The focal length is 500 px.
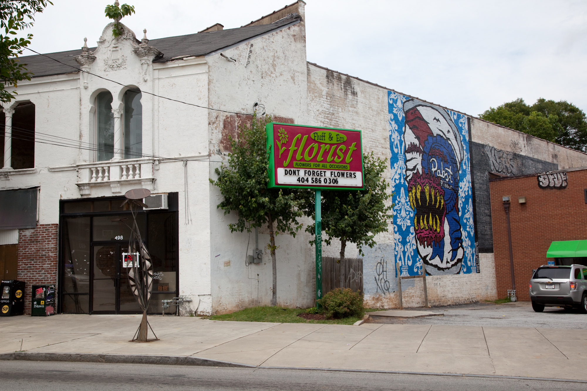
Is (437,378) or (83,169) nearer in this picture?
(437,378)

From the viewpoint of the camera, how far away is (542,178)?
81.6 ft

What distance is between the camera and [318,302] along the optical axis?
45.8 ft

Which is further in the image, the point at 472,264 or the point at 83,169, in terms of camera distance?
the point at 472,264

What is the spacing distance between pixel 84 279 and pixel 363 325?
8.68 m

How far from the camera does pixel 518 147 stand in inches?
1172

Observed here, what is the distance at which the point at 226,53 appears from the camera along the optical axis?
15.5 metres

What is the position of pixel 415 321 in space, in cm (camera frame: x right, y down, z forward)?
(360, 371, 1470)

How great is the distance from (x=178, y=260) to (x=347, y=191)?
18.1 ft

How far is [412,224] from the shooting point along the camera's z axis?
73.0ft

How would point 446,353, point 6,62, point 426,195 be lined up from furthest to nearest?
1. point 426,195
2. point 6,62
3. point 446,353

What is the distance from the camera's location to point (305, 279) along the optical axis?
17.3 metres

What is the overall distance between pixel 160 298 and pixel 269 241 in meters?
3.84

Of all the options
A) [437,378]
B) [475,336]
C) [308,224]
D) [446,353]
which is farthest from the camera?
[308,224]

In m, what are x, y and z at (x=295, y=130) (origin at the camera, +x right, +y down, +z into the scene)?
(0.05, -1.87, 14.33)

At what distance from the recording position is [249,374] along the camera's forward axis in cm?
770

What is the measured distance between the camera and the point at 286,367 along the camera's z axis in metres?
8.17

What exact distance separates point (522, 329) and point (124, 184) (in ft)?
38.3

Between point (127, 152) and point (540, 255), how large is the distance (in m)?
20.1

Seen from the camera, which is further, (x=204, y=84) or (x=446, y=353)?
(x=204, y=84)

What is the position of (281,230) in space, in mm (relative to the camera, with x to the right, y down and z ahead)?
(-357, 1076, 15320)

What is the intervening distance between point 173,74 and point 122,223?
481cm

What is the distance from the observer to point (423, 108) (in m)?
23.8
